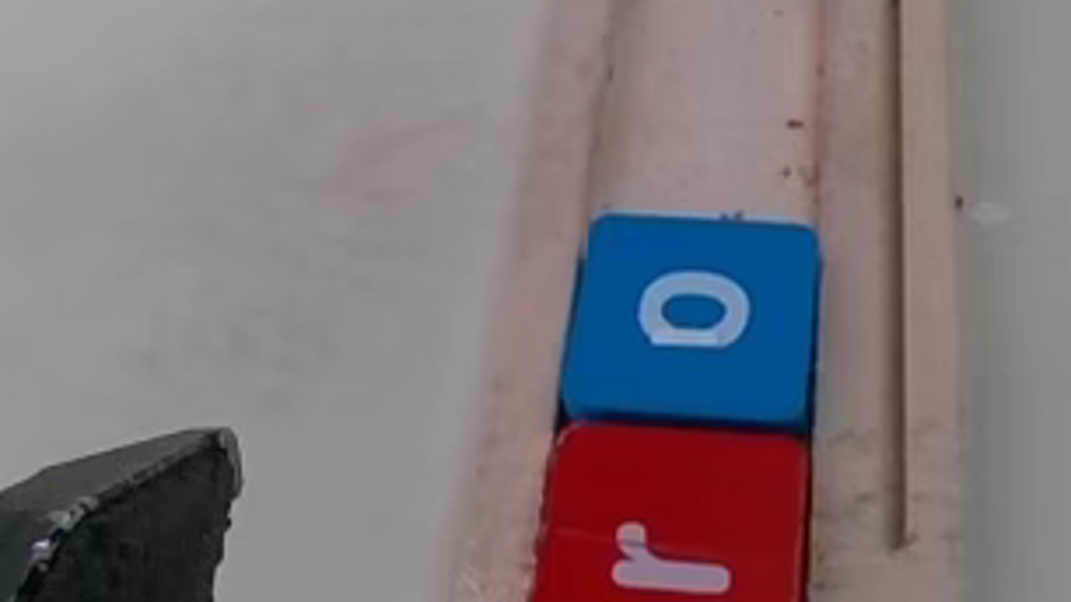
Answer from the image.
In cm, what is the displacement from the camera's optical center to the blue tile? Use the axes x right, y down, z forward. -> (1.4, -0.9, 17.7)
